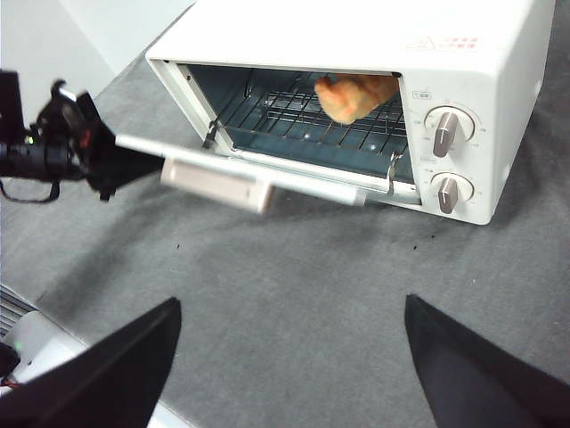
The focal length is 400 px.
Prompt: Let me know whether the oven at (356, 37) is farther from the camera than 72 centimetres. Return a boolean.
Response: false

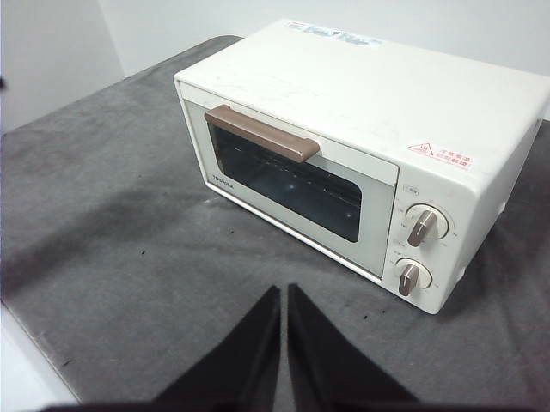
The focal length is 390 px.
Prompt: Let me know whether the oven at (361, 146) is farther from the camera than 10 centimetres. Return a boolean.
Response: true

